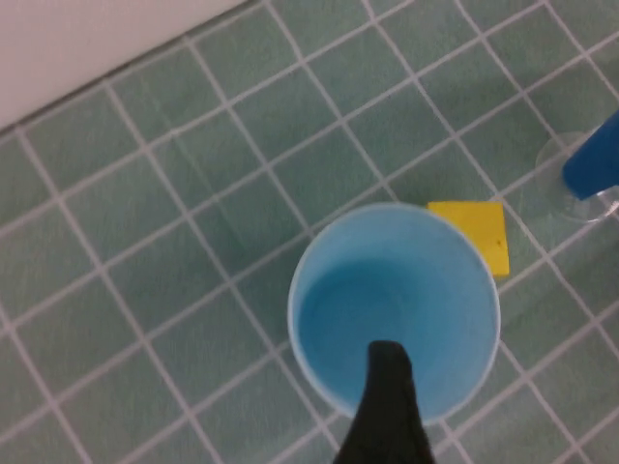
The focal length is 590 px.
[request] From the camera, how far is point 450,174? Give it in m.
[reply] 0.349
[request] Tell me how far it is between point 374,308 and point 266,362. Give it in m.
[reply] 0.064
[request] What's the depth to point 222,396? Give it in m.
[reply] 0.303
